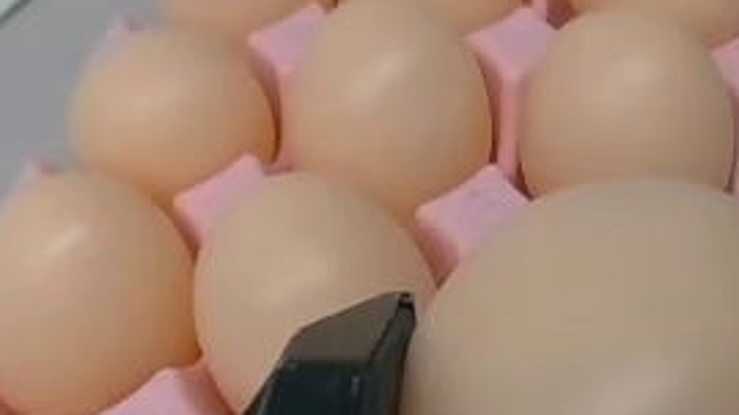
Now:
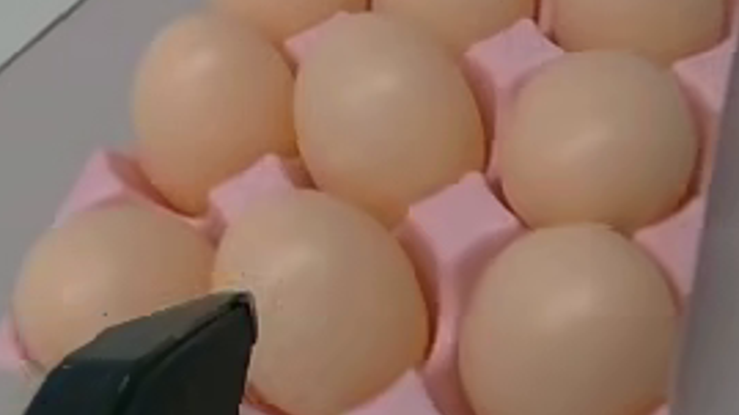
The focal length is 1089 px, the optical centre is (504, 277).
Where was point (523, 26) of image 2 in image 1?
[487, 175]
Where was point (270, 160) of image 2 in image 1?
[167, 377]
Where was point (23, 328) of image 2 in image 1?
out of view
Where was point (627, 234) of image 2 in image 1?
out of view
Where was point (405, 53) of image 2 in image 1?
[343, 226]
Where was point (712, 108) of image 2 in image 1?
out of view
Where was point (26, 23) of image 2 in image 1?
out of view
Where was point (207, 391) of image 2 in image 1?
on the gripper
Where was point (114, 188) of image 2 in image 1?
out of view
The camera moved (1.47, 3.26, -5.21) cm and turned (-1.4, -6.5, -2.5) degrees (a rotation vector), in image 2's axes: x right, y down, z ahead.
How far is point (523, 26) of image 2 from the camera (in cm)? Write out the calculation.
In image 1: (487, 175)
Lens distortion: small
Corrected for the turn = (487, 175) rotated by (1.4, 6.5, 2.5) degrees = (616, 150)
Shift in y = 150 - 26 = 124 px
Pixels from centre = 150 - 277 = -127 px
Depth = (focal length * move down - pixels from centre * move ahead) / shift = (1089 * 3.26 - (-127) * (-5.21)) / 124 = (3550.14 - 661.67) / 124 = 2888.47 / 124 = 23.3 cm
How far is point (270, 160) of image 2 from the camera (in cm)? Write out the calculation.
In image 1: (167, 377)
Lens distortion: small
Corrected for the turn = (167, 377) rotated by (1.4, 6.5, 2.5) degrees = (295, 336)
Shift in y = 336 - 160 = 176 px
Pixels from centre = 336 - 277 = 59 px
Depth = (focal length * move down - pixels from centre * move ahead) / shift = (1089 * 3.26 - 59 * (-5.21)) / 176 = (3550.14 - (-307.39)) / 176 = 3857.53 / 176 = 21.9 cm
